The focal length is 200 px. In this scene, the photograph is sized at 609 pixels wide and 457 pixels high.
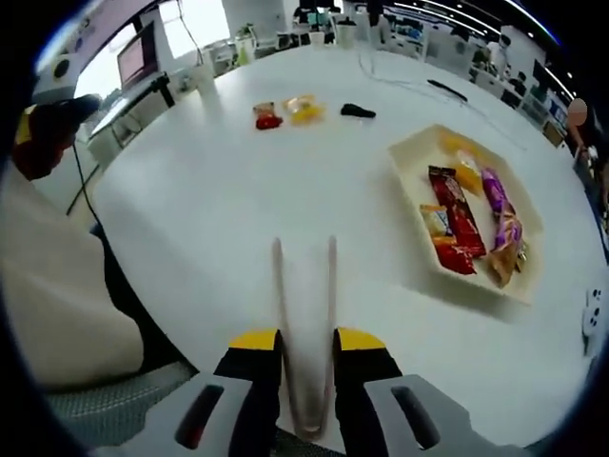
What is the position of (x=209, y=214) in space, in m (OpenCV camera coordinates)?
(-0.097, -0.021, 0.183)

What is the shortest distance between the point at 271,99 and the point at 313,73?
6.93 inches

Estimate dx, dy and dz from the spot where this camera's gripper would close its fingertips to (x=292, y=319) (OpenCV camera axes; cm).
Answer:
(-2.2, 0.3, 0.6)

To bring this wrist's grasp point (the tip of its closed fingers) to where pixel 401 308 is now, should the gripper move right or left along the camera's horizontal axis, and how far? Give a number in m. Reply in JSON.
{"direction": "right", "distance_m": 0.056}

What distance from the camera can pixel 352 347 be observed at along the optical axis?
82 mm

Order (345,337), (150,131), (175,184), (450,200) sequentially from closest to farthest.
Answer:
(345,337)
(450,200)
(175,184)
(150,131)

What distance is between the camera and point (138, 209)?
202 millimetres

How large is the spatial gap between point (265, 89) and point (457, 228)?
1.366ft

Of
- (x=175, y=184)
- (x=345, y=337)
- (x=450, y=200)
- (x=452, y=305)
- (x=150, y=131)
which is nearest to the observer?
(x=345, y=337)

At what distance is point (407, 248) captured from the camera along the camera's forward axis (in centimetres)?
15.0

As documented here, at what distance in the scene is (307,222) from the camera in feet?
0.554

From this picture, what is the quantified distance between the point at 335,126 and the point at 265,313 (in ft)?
0.765

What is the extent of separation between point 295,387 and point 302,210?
14.1 centimetres

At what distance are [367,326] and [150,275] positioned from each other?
0.204m

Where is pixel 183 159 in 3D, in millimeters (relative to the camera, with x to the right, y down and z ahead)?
(-181, -111, 237)

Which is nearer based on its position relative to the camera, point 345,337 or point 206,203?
point 345,337

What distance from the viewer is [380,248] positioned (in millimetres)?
153

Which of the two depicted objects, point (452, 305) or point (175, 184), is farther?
point (175, 184)

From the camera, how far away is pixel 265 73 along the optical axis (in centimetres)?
40.5

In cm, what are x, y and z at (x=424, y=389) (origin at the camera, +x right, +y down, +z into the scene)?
(4.0, 5.3, 4.5)

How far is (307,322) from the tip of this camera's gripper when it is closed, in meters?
0.013

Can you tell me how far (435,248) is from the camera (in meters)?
0.117

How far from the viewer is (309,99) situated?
0.845 feet

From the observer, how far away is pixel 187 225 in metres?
0.179

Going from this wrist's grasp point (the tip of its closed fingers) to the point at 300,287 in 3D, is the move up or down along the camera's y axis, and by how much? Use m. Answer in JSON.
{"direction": "up", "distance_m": 0.018}

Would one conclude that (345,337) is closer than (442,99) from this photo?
Yes

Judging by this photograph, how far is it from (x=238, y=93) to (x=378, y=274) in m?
0.441
